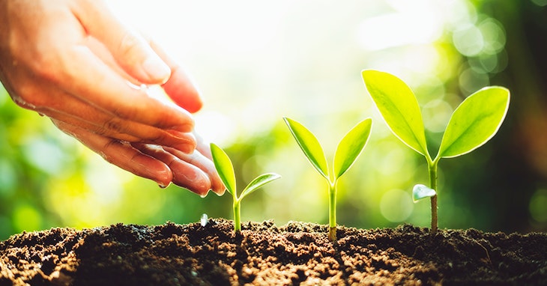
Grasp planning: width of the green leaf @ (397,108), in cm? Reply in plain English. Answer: The width across the green leaf @ (397,108) works out to 2.1 cm.
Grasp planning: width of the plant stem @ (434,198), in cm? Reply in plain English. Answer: The width across the plant stem @ (434,198) works out to 0.4 cm.
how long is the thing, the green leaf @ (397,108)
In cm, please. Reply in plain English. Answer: The physical length of the green leaf @ (397,108) comes to roughly 5.5 cm.
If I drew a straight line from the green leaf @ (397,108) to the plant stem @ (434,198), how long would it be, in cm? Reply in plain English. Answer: Measured in 3D, the distance from the green leaf @ (397,108) to the plant stem @ (434,198) is 5.3 cm.
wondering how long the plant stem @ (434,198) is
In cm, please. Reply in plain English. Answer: The object referred to as the plant stem @ (434,198) is roughly 3.9 cm long.
